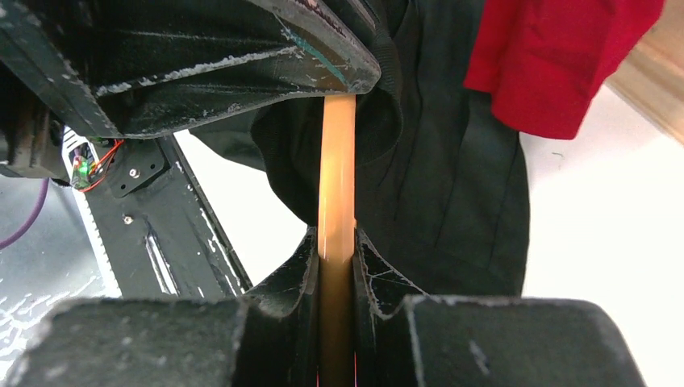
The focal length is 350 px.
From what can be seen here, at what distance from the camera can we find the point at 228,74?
0.100m

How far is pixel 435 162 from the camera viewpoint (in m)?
0.296

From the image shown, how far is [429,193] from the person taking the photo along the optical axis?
0.961 feet

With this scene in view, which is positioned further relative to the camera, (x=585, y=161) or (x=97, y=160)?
(x=97, y=160)

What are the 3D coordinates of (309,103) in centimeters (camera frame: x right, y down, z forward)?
(-1.4, -4.1, 15.6)

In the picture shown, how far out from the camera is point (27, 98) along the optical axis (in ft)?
0.265

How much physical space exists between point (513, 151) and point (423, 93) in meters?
0.092

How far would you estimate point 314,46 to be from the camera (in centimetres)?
9.2

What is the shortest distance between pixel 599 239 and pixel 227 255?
340mm

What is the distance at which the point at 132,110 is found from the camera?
0.096m

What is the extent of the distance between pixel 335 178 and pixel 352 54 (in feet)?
0.125

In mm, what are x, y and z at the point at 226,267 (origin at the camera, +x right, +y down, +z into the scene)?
(-114, 73, 349)

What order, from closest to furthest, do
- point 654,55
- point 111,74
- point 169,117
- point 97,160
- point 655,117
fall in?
point 111,74, point 169,117, point 654,55, point 655,117, point 97,160

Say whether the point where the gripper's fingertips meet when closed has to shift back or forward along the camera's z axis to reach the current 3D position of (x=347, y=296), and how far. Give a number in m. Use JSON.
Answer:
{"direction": "back", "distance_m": 0.046}

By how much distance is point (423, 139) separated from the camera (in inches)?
11.82

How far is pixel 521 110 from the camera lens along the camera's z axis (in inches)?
9.32

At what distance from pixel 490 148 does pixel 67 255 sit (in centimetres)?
45.2

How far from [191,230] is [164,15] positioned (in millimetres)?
323

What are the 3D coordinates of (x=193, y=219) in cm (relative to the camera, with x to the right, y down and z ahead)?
(-15.6, 2.7, 37.1)

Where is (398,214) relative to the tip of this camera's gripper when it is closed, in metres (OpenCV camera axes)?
(0.051, -0.001, 0.144)

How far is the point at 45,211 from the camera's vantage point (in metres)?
0.409

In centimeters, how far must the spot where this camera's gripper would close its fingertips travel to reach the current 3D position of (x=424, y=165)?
16.9

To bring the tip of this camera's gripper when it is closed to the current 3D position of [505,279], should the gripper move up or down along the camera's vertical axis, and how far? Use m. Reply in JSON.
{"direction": "down", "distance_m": 0.052}

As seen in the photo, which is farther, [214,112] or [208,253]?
[208,253]

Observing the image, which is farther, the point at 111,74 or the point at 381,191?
the point at 381,191

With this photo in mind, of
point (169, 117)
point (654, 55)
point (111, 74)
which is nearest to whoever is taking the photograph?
point (111, 74)

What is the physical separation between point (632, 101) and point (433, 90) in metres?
0.186
